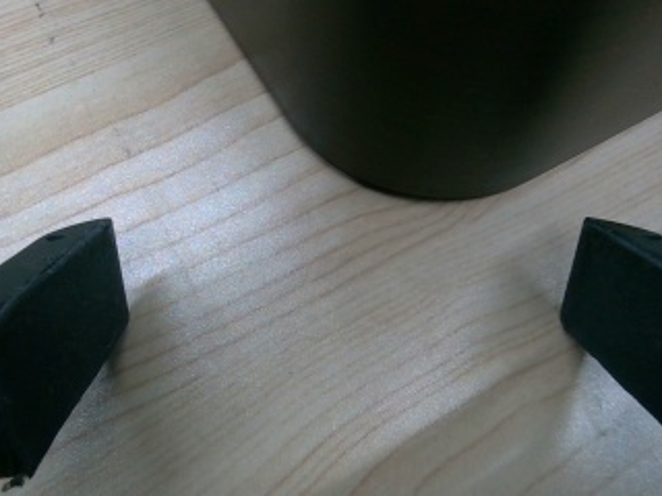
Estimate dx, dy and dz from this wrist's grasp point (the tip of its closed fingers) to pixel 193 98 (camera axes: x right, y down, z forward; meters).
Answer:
(-0.041, -0.041, 0.003)

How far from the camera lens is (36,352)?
0.198ft

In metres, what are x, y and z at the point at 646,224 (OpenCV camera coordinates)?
(0.073, -0.006, 0.106)

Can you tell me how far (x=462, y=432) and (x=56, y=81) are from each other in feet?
0.42

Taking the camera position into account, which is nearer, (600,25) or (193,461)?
(600,25)

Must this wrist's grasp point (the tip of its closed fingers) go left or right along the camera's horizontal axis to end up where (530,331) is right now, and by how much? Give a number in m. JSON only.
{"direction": "right", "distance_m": 0.036}

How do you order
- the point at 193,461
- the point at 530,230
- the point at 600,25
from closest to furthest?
the point at 600,25 < the point at 193,461 < the point at 530,230

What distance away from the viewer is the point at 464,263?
0.10 meters

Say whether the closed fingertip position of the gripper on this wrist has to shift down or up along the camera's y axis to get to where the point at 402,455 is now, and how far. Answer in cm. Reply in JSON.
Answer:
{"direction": "down", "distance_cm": 3.7}

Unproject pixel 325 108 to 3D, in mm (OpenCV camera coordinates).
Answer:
(-1, -28, 90)

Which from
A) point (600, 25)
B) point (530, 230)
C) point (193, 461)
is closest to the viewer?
point (600, 25)

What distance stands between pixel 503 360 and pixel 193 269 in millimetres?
68

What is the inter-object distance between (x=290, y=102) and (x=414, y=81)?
0.128 feet

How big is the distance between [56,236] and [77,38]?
7.6 centimetres

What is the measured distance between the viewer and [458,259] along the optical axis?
101 mm

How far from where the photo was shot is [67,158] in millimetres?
106

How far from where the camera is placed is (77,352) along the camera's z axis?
0.07 metres

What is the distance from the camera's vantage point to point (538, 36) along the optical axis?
6.1 centimetres

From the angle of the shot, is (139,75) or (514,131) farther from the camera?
(139,75)

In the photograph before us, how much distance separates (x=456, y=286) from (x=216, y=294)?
5.2 cm

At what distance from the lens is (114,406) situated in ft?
0.28

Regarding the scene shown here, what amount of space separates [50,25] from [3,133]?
3.7 cm

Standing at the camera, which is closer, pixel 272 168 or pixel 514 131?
pixel 514 131

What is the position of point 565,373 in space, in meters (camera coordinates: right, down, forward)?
(0.047, 0.025, 0.092)

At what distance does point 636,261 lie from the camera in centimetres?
6.9

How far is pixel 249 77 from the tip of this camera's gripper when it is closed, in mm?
55

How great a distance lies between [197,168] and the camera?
107mm
